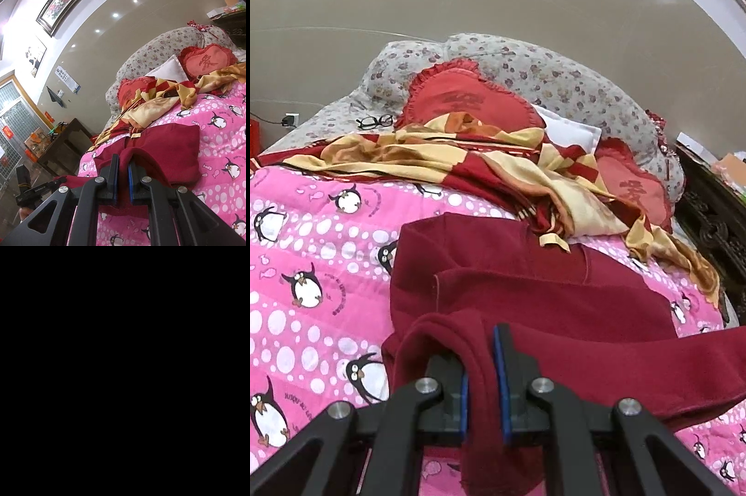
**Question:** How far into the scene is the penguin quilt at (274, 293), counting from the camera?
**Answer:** 21.0 centimeters.

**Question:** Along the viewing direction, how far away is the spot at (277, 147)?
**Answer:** 47.8 centimeters.

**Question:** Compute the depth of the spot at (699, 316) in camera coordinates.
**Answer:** 56.1 centimeters.

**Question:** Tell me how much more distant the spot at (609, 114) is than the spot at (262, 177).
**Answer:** 61.0 centimeters.

